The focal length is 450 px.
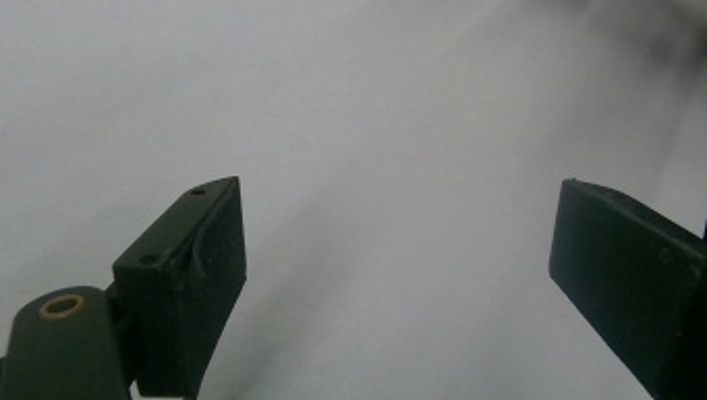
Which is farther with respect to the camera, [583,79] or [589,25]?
[589,25]

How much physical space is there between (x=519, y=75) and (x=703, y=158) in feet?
0.396

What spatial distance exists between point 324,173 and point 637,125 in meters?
0.190

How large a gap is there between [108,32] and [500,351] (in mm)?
196

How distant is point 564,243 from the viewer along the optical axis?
0.331 ft

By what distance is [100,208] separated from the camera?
14.6 cm

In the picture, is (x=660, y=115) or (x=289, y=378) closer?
(x=289, y=378)

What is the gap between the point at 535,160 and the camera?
0.708ft

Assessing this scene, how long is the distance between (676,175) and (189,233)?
26.4cm

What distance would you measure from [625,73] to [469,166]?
0.486ft

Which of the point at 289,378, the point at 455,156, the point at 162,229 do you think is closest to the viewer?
the point at 162,229

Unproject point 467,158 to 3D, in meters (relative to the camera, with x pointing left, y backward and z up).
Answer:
(-0.052, -0.204, 0.019)

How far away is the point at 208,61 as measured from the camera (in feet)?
0.614

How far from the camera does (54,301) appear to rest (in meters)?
0.065

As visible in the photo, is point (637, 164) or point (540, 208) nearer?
point (540, 208)

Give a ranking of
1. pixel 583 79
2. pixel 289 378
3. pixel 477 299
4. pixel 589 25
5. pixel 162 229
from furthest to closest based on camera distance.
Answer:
pixel 589 25
pixel 583 79
pixel 477 299
pixel 289 378
pixel 162 229

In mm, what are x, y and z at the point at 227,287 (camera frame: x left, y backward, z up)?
(25, -88, -17)

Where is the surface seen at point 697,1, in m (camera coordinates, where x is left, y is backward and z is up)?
(-0.268, -0.348, 0.155)

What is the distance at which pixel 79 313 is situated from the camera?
0.063 m

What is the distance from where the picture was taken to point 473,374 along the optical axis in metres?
0.157

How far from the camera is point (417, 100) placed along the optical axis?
0.211 m

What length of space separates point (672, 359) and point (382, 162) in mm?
129

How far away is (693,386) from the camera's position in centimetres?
7.3
